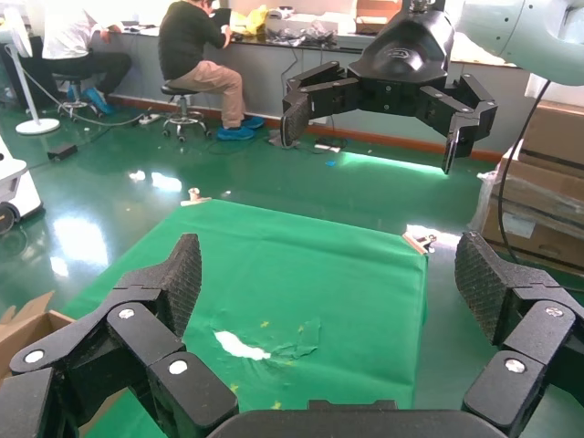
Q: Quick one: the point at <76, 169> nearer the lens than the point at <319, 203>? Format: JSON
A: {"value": false}
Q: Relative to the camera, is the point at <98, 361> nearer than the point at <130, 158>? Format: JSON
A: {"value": true}
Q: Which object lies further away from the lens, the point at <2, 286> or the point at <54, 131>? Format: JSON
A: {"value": "point at <54, 131>"}
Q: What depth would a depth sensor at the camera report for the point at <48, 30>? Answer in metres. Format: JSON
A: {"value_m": 3.48}
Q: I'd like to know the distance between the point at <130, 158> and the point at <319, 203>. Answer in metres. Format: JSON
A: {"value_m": 1.61}
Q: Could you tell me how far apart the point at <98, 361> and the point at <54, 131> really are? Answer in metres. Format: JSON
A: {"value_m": 4.14}
